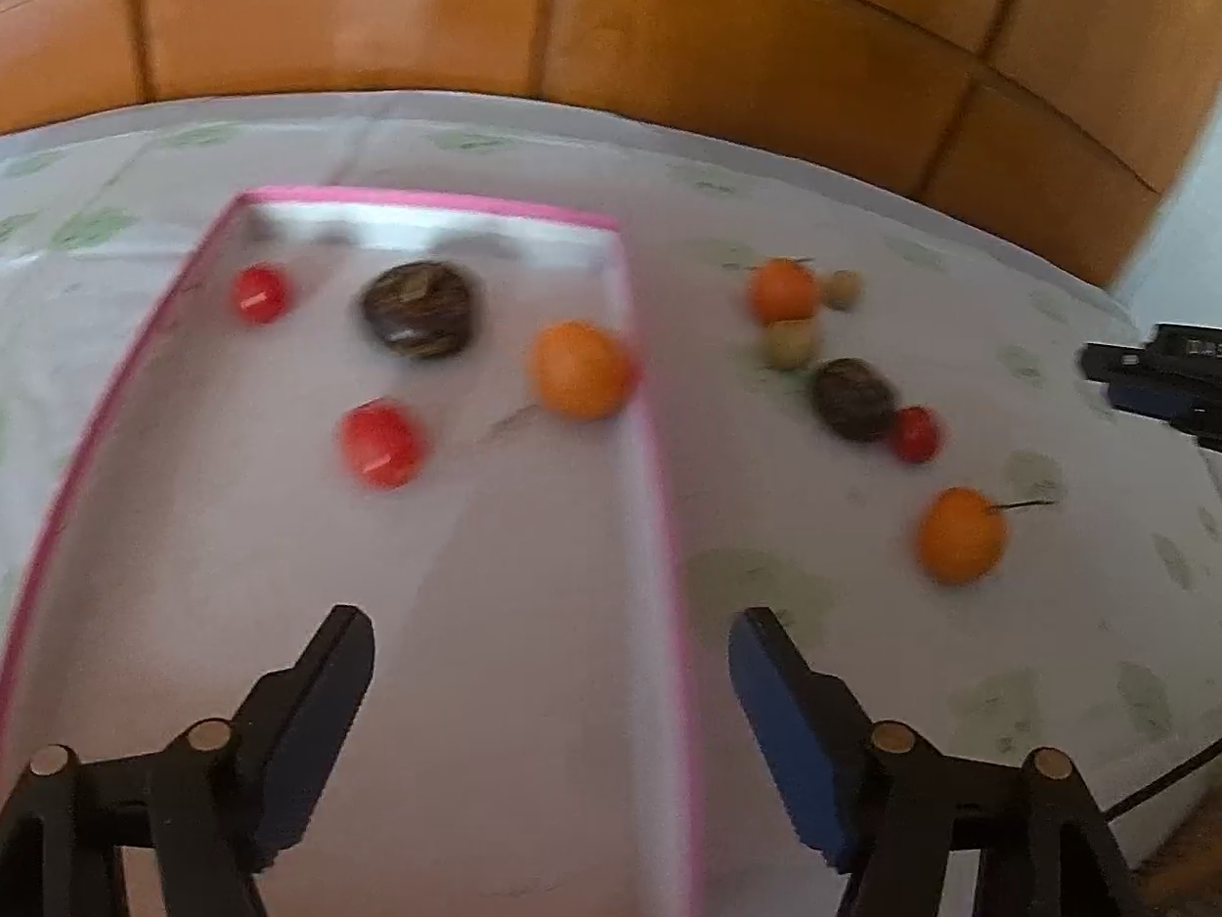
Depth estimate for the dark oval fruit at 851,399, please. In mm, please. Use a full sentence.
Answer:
The dark oval fruit at 851,399 has a depth from the camera of 246 millimeters.
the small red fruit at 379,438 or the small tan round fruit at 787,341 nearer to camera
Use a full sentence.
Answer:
From the camera's viewpoint, the closer of the small red fruit at 379,438 and the small tan round fruit at 787,341 is the small red fruit.
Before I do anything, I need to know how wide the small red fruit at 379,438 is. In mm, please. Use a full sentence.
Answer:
The small red fruit at 379,438 measures 26 millimeters across.
